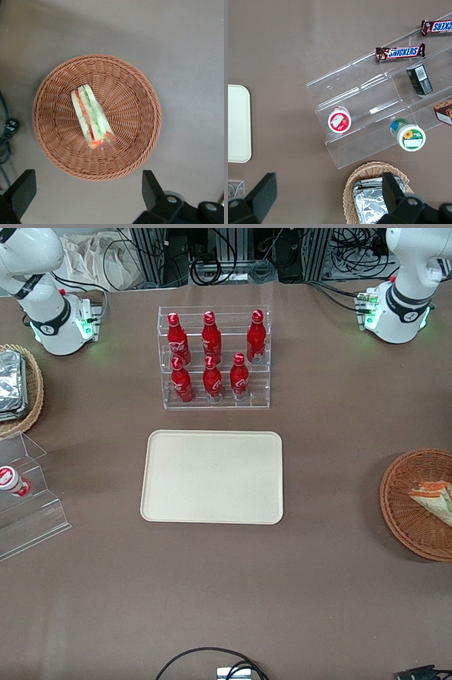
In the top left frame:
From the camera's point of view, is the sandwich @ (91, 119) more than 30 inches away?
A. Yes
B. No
B
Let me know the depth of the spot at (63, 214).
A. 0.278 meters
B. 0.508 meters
B
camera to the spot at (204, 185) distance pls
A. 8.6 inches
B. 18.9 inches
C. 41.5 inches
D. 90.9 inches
B
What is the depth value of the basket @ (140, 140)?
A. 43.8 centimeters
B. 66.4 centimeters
A
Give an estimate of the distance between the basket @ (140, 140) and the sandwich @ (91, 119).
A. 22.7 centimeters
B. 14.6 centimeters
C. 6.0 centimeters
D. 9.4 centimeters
B
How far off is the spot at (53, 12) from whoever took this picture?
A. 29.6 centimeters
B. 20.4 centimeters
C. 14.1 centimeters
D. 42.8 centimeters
D
